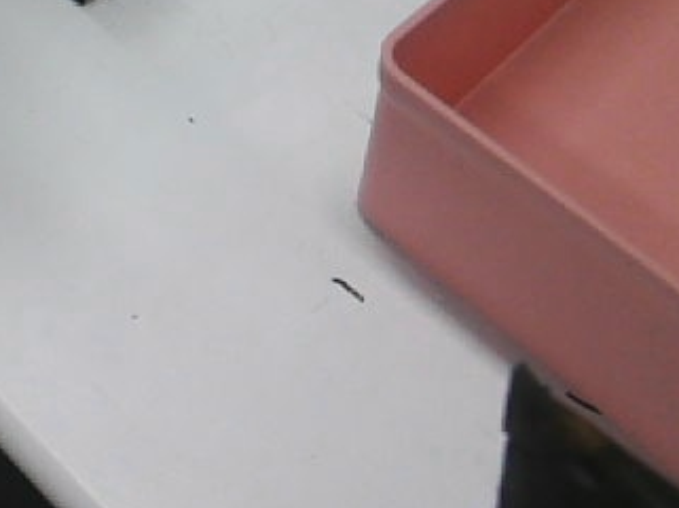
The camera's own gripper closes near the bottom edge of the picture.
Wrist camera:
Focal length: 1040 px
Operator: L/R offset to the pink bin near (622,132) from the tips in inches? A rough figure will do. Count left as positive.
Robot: -7
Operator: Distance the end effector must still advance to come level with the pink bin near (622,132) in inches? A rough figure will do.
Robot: 14
